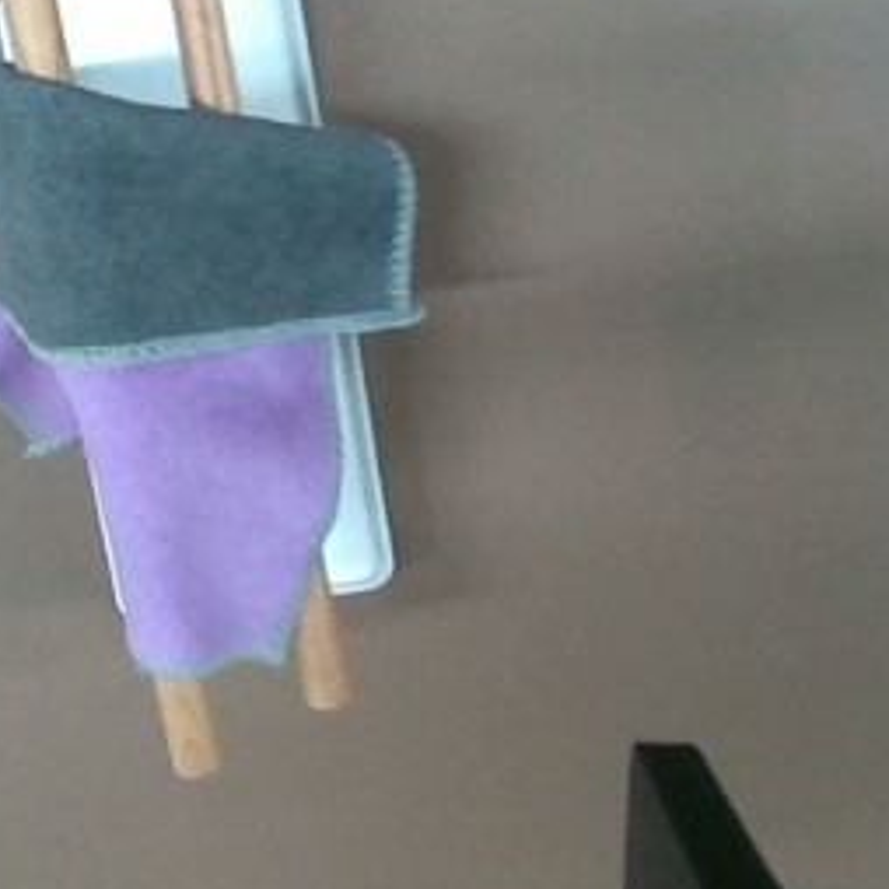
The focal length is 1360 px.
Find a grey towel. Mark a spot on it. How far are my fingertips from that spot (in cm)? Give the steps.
Where the fingertips would meet: pixel (233, 818), depth ≈ 16.4 cm
Grey towel: pixel (148, 236), depth ≈ 36.9 cm
Ahead = object depth − fingertip depth = 36.9 − 16.4 = 20.5 cm
Right of the fingertips ≈ -3.6 cm
Down from the fingertips ≈ -8.1 cm
Distance = √(ahead² + right² + down²) = √(20.5² + (-3.6)² + (-8.1)²) = 22.3 cm
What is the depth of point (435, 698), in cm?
52.8
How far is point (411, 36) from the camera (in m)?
0.49
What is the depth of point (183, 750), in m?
0.40
